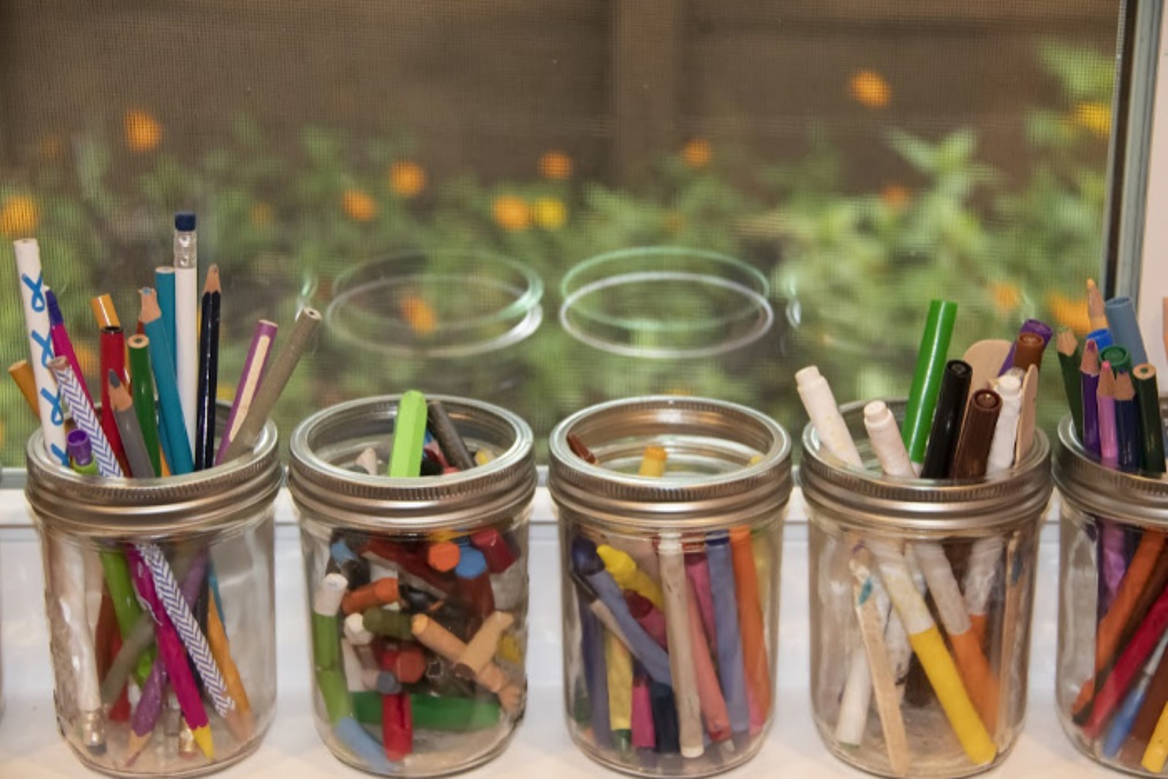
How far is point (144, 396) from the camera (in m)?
1.07
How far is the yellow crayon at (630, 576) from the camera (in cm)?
108.7
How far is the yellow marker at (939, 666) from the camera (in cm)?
108.4
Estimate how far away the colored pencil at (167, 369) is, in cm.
107.7
